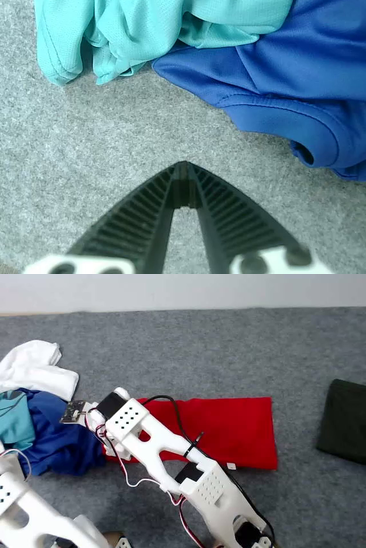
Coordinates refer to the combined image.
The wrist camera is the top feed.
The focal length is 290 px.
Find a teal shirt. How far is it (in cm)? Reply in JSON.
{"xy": [187, 4], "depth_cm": 16.5}
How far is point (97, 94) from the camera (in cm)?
23.5
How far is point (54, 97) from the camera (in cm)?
24.2
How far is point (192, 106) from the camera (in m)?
0.220
